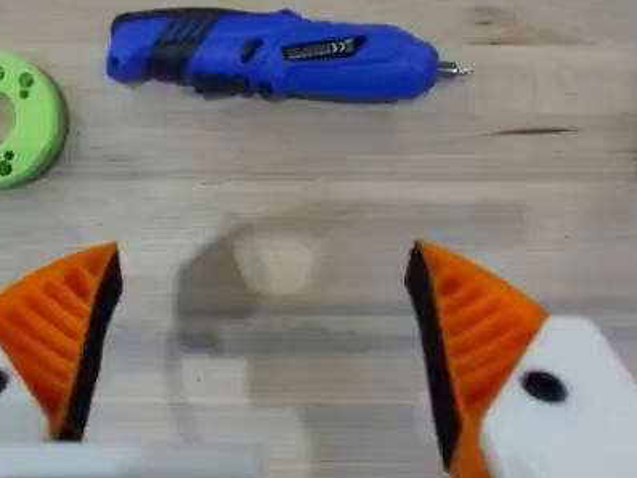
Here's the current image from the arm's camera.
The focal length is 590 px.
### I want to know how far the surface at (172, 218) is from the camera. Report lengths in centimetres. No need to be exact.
38 centimetres

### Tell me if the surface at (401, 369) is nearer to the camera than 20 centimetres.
no

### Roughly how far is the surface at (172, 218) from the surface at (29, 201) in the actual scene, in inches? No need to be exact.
4 inches

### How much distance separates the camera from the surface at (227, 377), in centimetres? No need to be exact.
38 centimetres

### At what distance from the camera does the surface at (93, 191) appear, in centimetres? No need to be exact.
38 centimetres

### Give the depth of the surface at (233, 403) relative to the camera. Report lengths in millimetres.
384 millimetres

